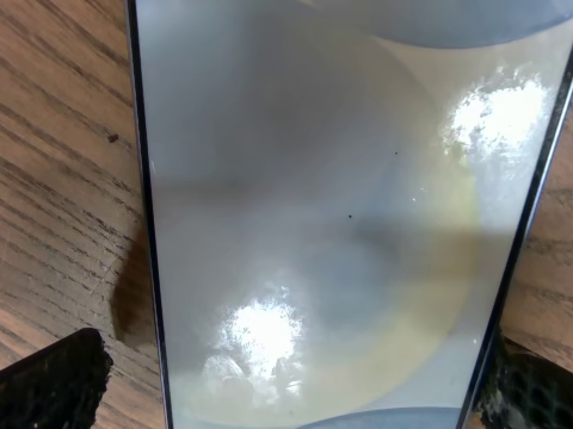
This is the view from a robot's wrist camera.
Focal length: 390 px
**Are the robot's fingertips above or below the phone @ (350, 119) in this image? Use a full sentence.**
The robot's fingertips appear below the phone @ (350, 119) in the image.

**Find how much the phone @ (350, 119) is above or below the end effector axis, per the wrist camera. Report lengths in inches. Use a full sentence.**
The TCP, moving up or down in the tool frame to center on the phone, needs to go 2.2 in up.

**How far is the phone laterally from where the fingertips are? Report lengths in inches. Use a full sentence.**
Laterally, the phone lies away from the gripper tips by 0.5 in right.

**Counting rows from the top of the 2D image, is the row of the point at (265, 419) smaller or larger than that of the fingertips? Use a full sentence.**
The row number is larger for the point at (265, 419).

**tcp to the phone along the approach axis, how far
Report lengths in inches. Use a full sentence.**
The axial distance from the jaws to the phone is 0.2 in.

